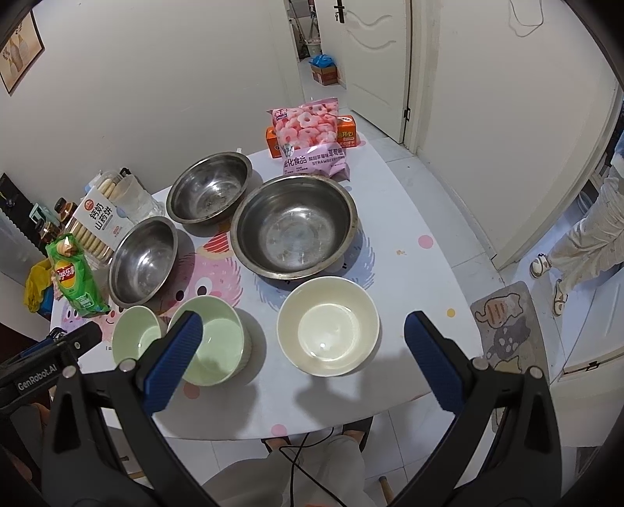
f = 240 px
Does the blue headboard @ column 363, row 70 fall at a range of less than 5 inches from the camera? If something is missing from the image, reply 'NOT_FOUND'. NOT_FOUND
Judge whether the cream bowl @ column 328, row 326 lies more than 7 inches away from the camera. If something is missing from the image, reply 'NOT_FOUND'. Yes.
